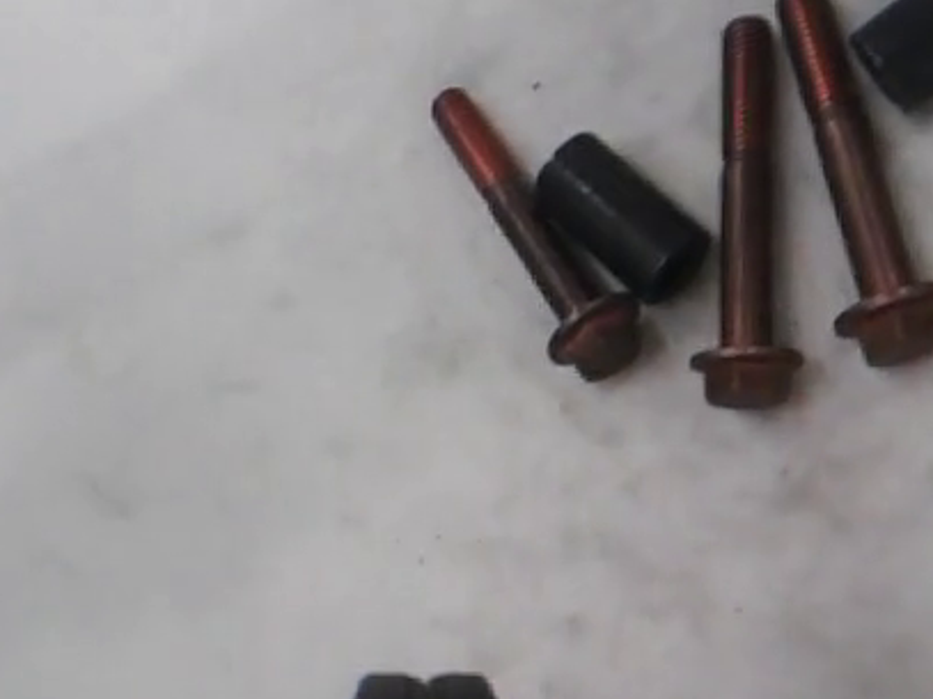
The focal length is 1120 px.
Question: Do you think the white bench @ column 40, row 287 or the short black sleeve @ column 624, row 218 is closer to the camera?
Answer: Depth-wise, of the white bench @ column 40, row 287 and the short black sleeve @ column 624, row 218, the nearer is the short black sleeve.

